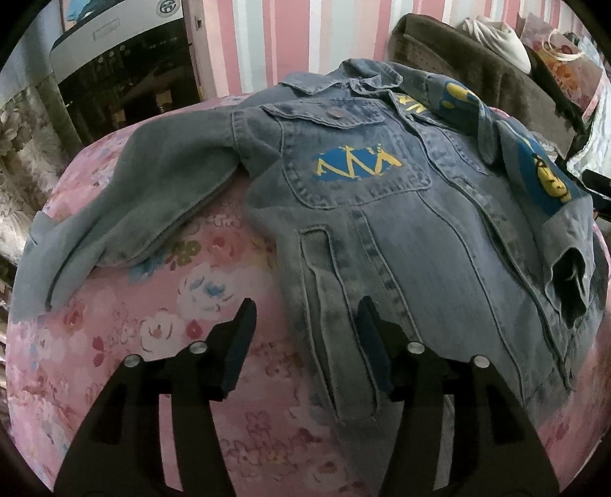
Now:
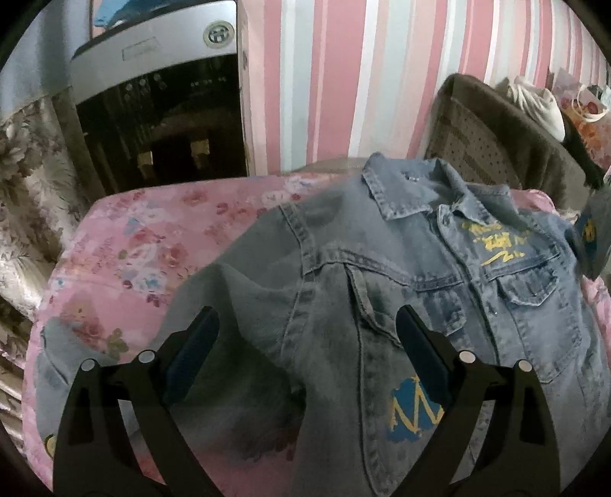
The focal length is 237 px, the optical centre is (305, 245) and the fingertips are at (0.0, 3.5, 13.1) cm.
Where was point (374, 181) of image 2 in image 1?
[292, 80]
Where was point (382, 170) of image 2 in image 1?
[297, 74]
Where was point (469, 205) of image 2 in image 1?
[378, 79]
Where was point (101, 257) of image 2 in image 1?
[80, 178]
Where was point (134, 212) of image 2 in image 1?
[107, 146]
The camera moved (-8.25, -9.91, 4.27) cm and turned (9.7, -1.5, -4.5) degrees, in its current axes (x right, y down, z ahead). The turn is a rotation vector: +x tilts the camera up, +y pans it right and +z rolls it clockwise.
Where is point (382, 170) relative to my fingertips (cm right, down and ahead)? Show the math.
Same point in image 1: (297, 74)
Lens distortion: too large to triangulate
Depth by eye ≈ 27.5 cm
Right of the camera ≈ 9.7 cm
Down from the camera ≈ -9.4 cm
Offset = (right, down, depth) - fingertips = (9.7, -9.4, 27.5) - (0.0, 3.5, 13.1) = (9.7, -12.9, 14.4) cm
Between the fingers? no
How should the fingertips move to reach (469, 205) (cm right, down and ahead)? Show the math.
Same point in image 1: (378, 79)
Lens distortion: too large to triangulate
Depth by eye ≈ 24.3 cm
Right of the camera ≈ 20.8 cm
Down from the camera ≈ -5.1 cm
Offset = (right, down, depth) - fingertips = (20.8, -5.1, 24.3) - (0.0, 3.5, 13.1) = (20.8, -8.6, 11.2) cm
Between the fingers? no
